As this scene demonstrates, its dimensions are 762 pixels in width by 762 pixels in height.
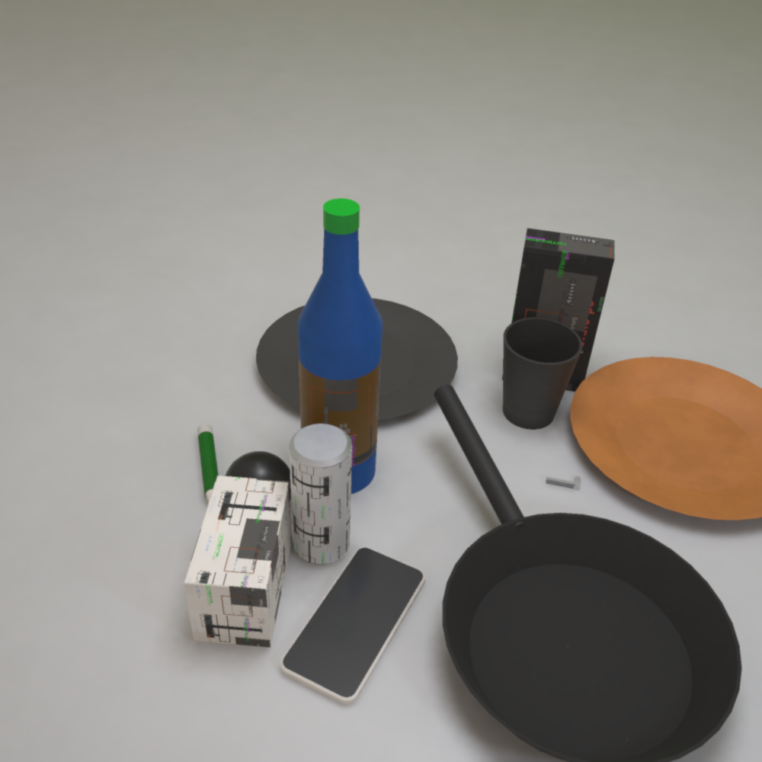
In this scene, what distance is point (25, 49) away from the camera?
1802mm

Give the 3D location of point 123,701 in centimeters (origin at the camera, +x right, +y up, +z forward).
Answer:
(-20.4, -25.4, 67.4)

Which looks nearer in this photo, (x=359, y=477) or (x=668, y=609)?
(x=668, y=609)

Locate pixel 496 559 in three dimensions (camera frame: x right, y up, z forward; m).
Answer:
(0.104, -0.161, 0.769)

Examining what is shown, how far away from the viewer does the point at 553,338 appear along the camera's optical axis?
934 mm

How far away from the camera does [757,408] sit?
3.150 ft

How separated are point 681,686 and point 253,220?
2.869ft

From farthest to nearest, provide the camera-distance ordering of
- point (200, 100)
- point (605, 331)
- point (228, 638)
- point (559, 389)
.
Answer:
1. point (200, 100)
2. point (605, 331)
3. point (559, 389)
4. point (228, 638)

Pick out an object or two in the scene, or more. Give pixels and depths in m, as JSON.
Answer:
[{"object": "cup", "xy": [535, 379], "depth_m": 0.884}, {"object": "box", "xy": [565, 286], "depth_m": 0.908}]

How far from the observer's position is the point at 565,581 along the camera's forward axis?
77.7 cm

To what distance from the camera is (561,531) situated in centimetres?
78.7

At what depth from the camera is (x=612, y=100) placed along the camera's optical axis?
1.71 m

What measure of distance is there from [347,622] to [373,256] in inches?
24.21

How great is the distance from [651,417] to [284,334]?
44.1cm

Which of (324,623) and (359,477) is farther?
(359,477)

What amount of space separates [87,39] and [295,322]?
118.2 centimetres

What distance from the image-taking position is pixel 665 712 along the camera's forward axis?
681 mm

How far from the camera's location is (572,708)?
0.68 metres
